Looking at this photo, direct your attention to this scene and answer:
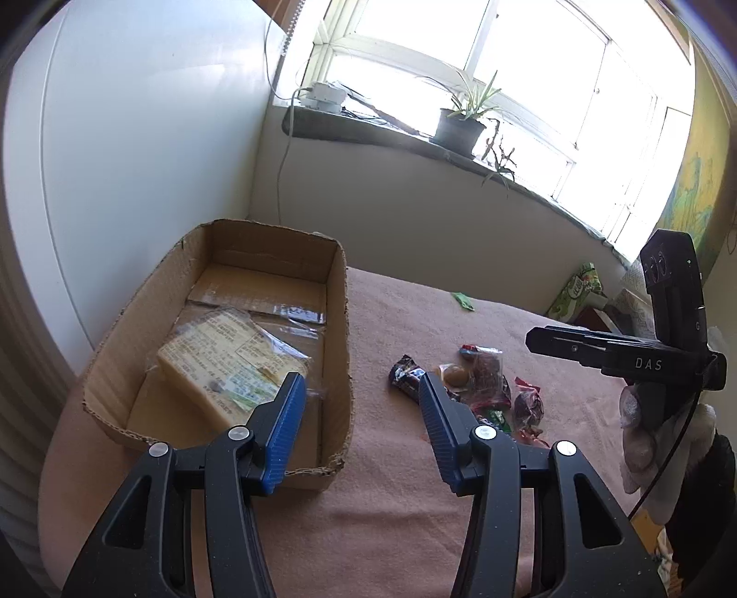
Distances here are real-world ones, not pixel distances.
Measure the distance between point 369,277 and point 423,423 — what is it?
8.58 inches

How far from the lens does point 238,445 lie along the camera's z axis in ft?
0.228

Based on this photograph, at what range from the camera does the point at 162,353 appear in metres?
0.169

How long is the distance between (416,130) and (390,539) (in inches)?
45.53

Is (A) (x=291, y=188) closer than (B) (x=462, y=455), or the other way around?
(B) (x=462, y=455)

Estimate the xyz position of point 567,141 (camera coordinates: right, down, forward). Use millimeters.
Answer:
(1283, -1035, 1210)

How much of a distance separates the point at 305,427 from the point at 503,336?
315 millimetres

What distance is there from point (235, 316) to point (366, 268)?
647mm

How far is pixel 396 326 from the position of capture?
1.085 ft

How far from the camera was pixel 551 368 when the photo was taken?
1.171 feet

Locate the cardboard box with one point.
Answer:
[338, 349]

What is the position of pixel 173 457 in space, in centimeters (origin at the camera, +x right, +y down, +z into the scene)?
(-5.7, 4.5, 6.2)

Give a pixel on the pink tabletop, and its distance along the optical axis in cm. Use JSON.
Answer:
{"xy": [460, 322], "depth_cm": 38.0}

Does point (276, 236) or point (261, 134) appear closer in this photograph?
point (276, 236)

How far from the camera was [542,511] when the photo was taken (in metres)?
0.051

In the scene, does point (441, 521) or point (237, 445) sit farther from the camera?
point (441, 521)

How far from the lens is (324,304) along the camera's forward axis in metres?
0.319

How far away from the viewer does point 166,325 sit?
21.7cm

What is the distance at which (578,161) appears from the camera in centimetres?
127.4
